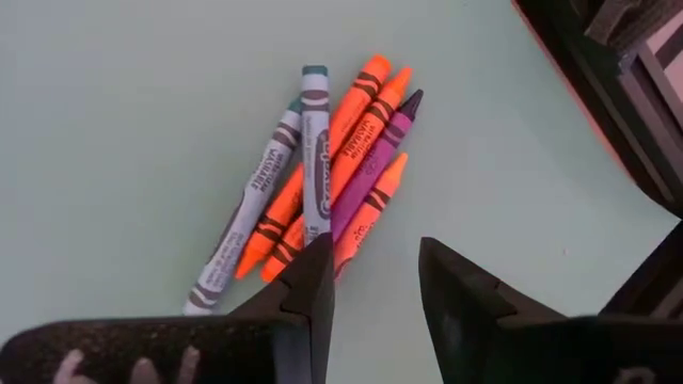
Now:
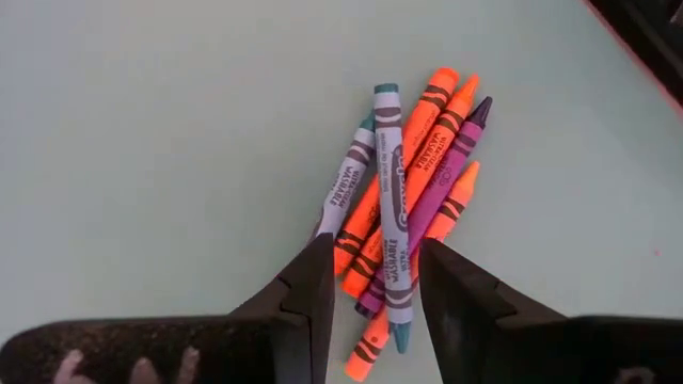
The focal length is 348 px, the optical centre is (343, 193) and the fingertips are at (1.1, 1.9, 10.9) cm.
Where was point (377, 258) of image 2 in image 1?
[298, 245]
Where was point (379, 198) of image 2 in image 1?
[302, 184]
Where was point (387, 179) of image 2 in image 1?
[311, 164]
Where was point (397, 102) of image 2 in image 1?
[325, 86]
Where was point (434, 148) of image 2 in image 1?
[363, 136]
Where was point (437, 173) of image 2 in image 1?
[364, 161]
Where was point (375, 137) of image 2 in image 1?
[301, 120]
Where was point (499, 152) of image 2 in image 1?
[428, 146]
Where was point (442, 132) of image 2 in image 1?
[371, 121]
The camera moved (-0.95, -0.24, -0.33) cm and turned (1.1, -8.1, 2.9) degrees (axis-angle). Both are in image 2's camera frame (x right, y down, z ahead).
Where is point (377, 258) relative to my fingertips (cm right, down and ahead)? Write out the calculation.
Match in image 1: (298, 245)
Lens distortion: small
With the camera's turn undone = (298, 245) rotated by (-1.1, 8.1, -2.9) degrees = (350, 252)
Disparity in x = 350 - 377 = -27 px
Pixels from centre = 350 - 343 = 7 px
Depth = (focal length * move right - pixels from centre * move ahead) / disparity = (348 * (-0.95) - 7 * (-0.33)) / (-27) = (-330.6 - (-2.31)) / (-27) = -328.29 / (-27) = 12.2 cm
Right of the camera = (x - centre x) * depth / focal length = (377 - 343) * 12.2 / 348 = 1.2 cm
Down from the camera = (y - centre y) * depth / focal length = (258 - 193) * 12.2 / 348 = 2.3 cm
Offset = (right, down, depth) - fingertips = (1.2, 2.3, 12.2) - (1.1, 1.9, 10.9) = (0.1, 0.4, 1.3) cm
Is that point where the fingertips would close? maybe
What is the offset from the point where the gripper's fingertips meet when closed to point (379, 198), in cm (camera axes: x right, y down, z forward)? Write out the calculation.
Match in image 1: (302, 184)
Lens distortion: small
With the camera's turn undone = (302, 184) rotated by (-1.1, 8.1, -2.9) degrees = (351, 192)
Disparity in x = 351 - 379 = -28 px
Pixels from centre = 351 - 343 = 8 px
Depth = (focal length * move right - pixels from centre * move ahead) / disparity = (348 * (-0.95) - 8 * (-0.33)) / (-28) = (-330.6 - (-2.64)) / (-28) = -327.96 / (-28) = 11.7 cm
Right of the camera = (x - centre x) * depth / focal length = (379 - 343) * 11.7 / 348 = 1.2 cm
Down from the camera = (y - centre y) * depth / focal length = (198 - 193) * 11.7 / 348 = 0.2 cm
Offset = (right, down, depth) - fingertips = (1.2, 0.2, 11.7) - (1.1, 1.9, 10.9) = (0.1, -1.7, 0.8) cm
Is that point where the fingertips would close? maybe
